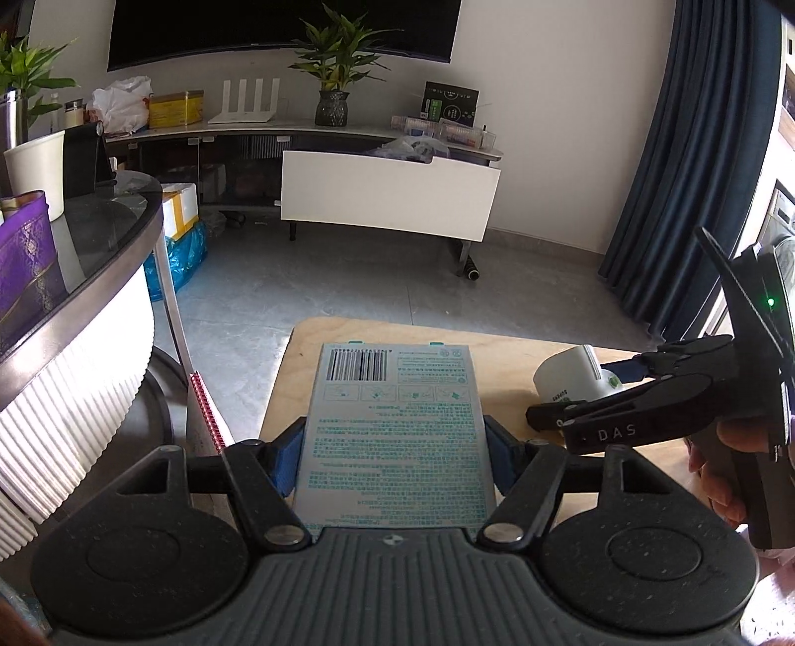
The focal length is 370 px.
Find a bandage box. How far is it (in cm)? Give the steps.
Pixel: (395, 433)
Edges: (303, 442), (485, 431)
Size in the image = √((485 - 303)² + (442 - 431)²) = 182 px
Actual size ≈ 6.5 cm
Distance = focal length · actual size / size in the image = 370 · 6.5 / 182 = 13.2 cm
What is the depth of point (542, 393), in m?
0.23
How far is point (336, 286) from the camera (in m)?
1.06
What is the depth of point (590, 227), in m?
1.42
